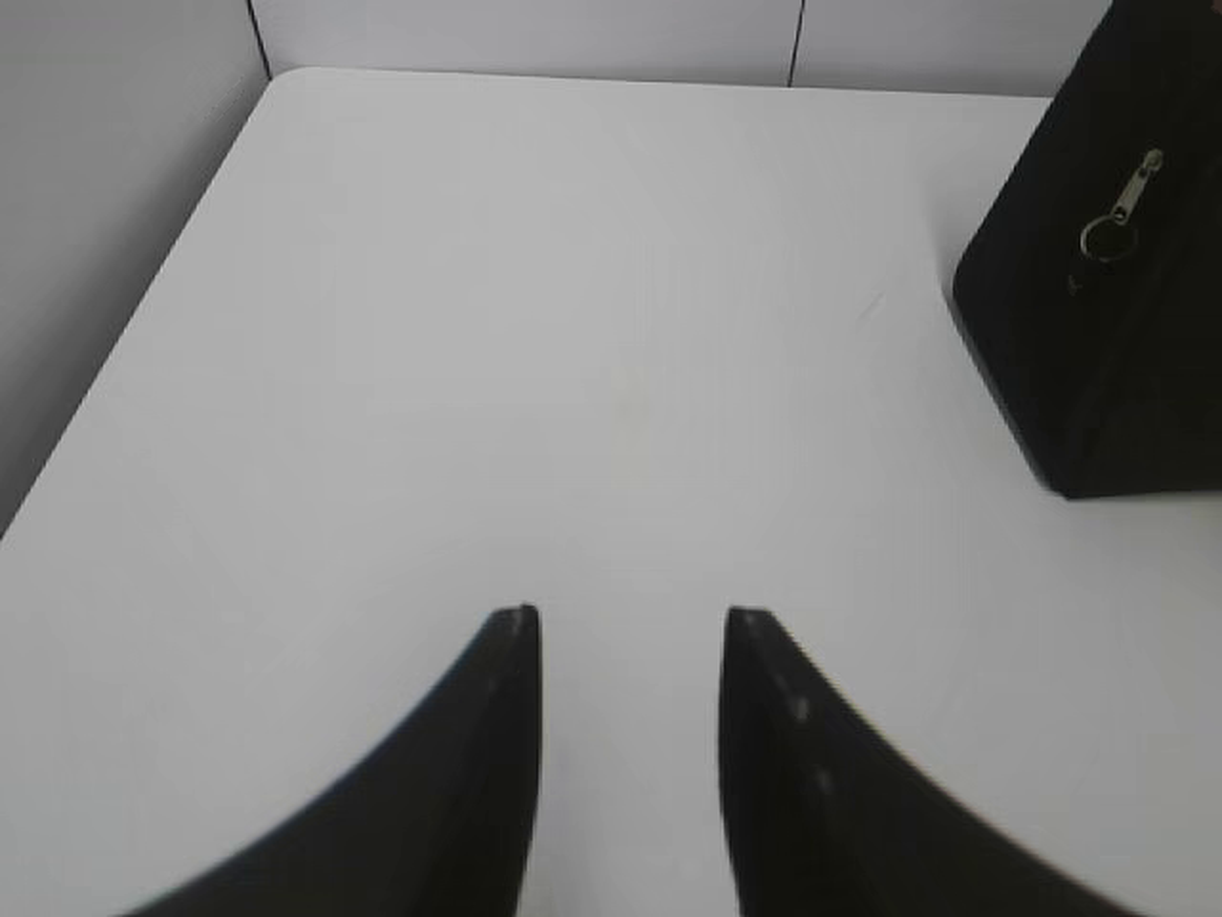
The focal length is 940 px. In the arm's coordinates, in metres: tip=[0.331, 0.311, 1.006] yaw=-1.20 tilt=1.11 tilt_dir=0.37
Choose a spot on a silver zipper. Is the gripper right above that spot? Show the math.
Silver zipper: pixel (1127, 201)
Spot straight below the gripper: below the image
Error right in the image ~ 0.205 m
Error up in the image ~ 0.270 m
Image right, in the arm's axes = (cos(yaw), sin(yaw)) = (cos(-1.20), sin(-1.20)) = (0.362, -0.932)
Image up, in the arm's axes = (-sin(yaw), cos(yaw)) = (0.932, 0.362)
Move = error right * image right + error up * image up = 0.205 * (0.362, -0.932) + 0.270 * (0.932, 0.362) = (0.326, -0.093) m
Goal = tip + move = (0.331, 0.311) + (0.326, -0.093) = (0.657, 0.218) m
Length of the move = sqrt(0.326**2 + (-0.093)**2) = 0.339 m
Lined up (within 0.02 m)? 0.339 >= 0.02, so no
